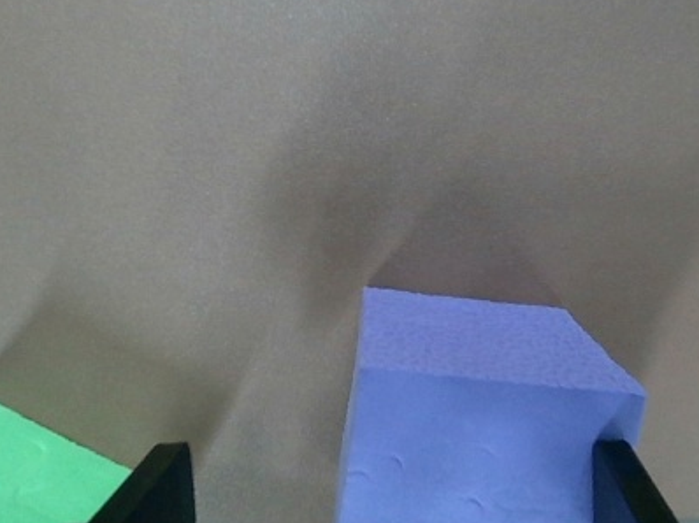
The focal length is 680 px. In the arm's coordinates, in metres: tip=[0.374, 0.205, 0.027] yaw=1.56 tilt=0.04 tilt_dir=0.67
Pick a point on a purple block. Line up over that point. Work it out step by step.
Purple block: at (469, 465)
Where the gripper would land: (393, 451)
Gap right in the picture ≈ 0.017 m
Gap up in the picture ≈ 0.009 m, after correcting for the viewing angle (in raw pixels, the point is below the landing spot)
Picture right, in the arm's axes = (cos(yaw), sin(yaw)) = (cos(1.56), sin(1.56)) = (0.011, 1.000)
Picture up, in the arm's axes = (-sin(yaw), cos(yaw)) = (-1.000, 0.011)
Move = gap right × picture right + gap up × picture up = 0.017 × (0.011, 1.000) + 0.009 × (-1.000, 0.011) = (-0.009, 0.017) m
New position = tip + move = (0.374, 0.205) + (-0.009, 0.017) = (0.365, 0.222) m
Length of the move = √((-0.009)² + 0.017²) = 0.019 m
Lined up before moving (within 0.02 m)? 0.019 < 0.02, so yes
